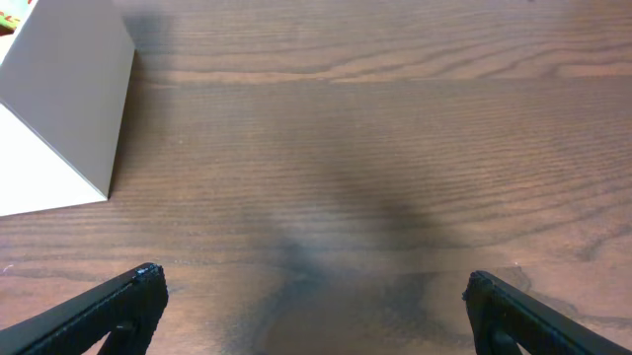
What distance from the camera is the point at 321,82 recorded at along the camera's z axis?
0.297 meters

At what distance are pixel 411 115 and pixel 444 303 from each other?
0.154m

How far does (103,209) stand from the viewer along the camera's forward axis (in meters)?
0.221

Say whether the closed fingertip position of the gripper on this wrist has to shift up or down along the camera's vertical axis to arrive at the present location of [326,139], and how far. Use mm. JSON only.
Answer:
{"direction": "up", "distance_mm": 65}

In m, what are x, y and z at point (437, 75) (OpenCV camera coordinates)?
(0.120, -0.097, 0.306)

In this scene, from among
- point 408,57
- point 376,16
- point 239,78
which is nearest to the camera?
point 239,78

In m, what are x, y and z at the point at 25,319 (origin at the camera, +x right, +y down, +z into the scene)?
(-0.164, 0.082, 0.182)

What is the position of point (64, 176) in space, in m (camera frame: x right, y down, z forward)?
(-0.153, 0.000, 0.195)

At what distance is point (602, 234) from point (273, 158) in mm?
237

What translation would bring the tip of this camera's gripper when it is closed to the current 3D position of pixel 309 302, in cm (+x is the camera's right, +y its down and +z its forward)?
(-0.2, 4.0, 9.5)

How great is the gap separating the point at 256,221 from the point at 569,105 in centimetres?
29.5

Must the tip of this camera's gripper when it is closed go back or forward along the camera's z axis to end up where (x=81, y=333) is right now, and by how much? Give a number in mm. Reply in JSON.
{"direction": "back", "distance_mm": 31}

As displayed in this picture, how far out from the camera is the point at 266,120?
26.9 centimetres

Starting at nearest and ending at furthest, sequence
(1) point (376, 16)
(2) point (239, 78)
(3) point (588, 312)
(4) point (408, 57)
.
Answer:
(3) point (588, 312), (2) point (239, 78), (4) point (408, 57), (1) point (376, 16)

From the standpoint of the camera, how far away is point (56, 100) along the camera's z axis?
0.185 metres

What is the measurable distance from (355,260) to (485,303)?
0.122 meters

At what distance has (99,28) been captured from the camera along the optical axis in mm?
250

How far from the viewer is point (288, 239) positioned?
0.694 ft

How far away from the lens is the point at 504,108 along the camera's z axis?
0.928ft

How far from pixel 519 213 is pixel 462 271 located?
6.6 cm

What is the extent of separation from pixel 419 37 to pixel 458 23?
0.192ft

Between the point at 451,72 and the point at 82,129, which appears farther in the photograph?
the point at 451,72

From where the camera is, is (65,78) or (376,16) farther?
(376,16)

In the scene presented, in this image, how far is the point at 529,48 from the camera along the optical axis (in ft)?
1.093

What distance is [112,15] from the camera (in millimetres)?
277

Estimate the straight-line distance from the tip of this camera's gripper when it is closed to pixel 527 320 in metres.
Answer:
0.054

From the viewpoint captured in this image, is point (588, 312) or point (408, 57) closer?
point (588, 312)
